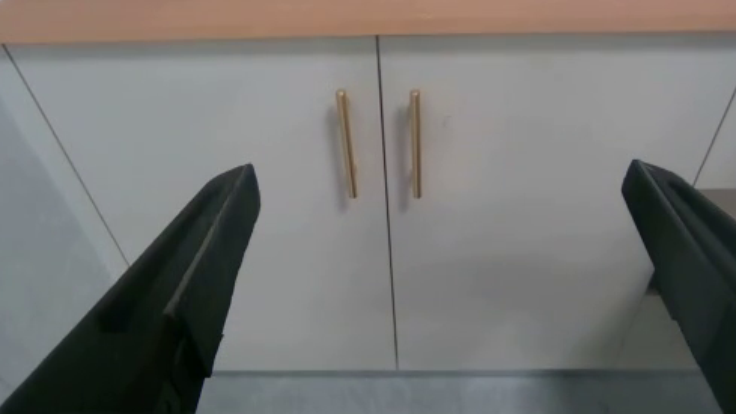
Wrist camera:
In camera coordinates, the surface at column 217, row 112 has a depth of 57.9 cm.
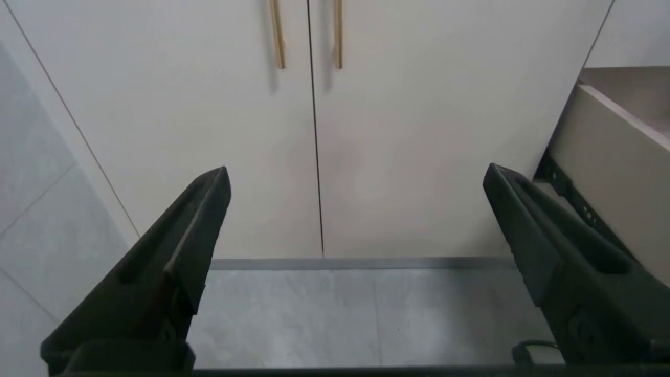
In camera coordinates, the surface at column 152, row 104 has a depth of 54.6 cm.
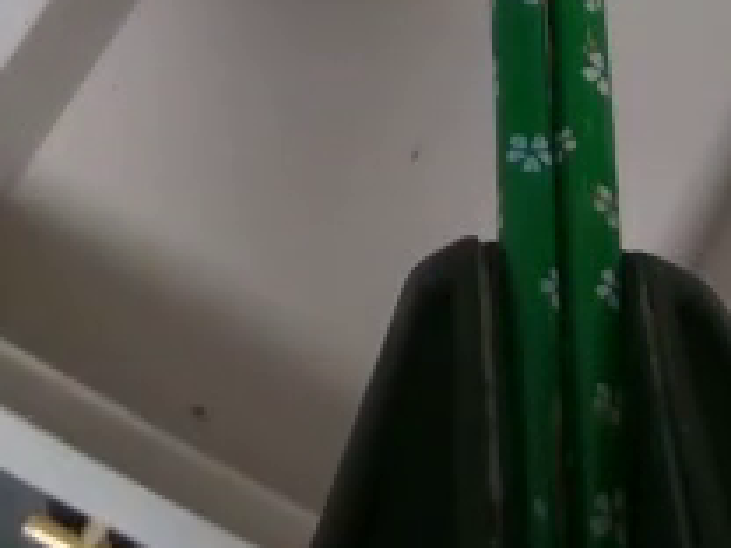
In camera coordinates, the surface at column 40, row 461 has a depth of 40.3 cm.
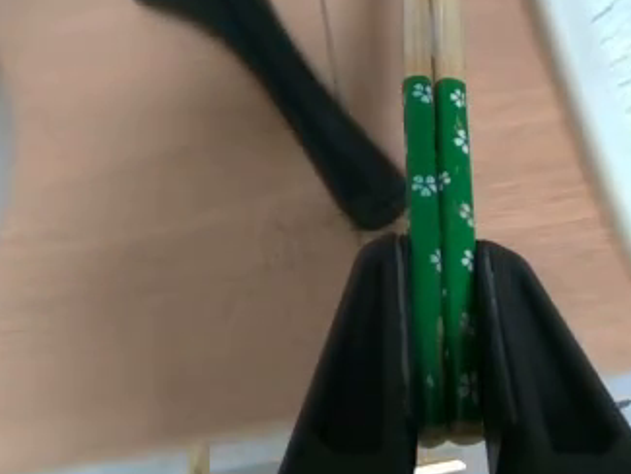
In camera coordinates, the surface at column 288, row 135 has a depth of 23.6 cm.
